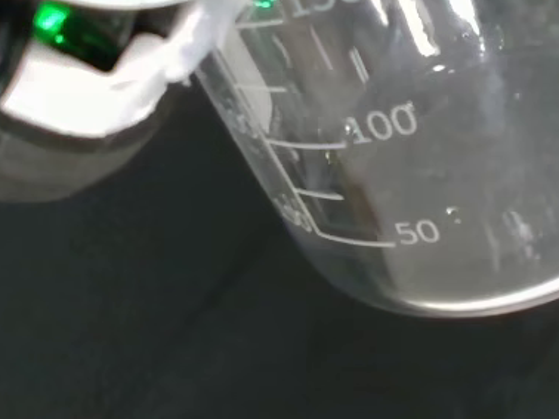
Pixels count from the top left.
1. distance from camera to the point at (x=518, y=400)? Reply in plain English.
The point at (x=518, y=400) sits about 48.0 centimetres away.
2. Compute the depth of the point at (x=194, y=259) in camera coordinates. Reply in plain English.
I'd estimate 31.1 centimetres.
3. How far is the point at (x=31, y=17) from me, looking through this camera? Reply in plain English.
I'd say 12.8 centimetres.
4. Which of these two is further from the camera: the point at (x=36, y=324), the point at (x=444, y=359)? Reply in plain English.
I think the point at (x=444, y=359).
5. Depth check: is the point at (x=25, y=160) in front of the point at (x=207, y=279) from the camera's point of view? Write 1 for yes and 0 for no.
1
